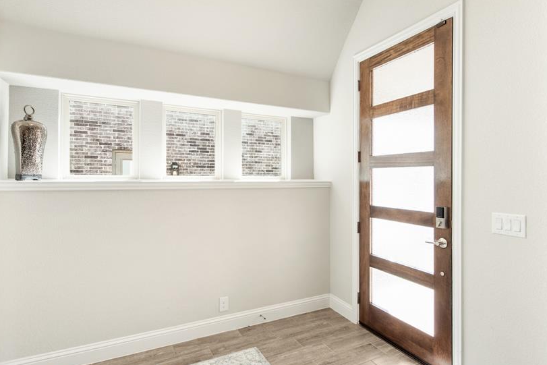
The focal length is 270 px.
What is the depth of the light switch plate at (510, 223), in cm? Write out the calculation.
Edge pixels: (491, 223), (526, 226)
Physical span ≈ 20.3 cm
Span in pixels = sqrt((526 - 491)^2 + (226 - 223)^2) = 35 px
Distance from the camera = focal length * physical span / span in pixels = 270 * 20.3 / 35 = 156.6 cm
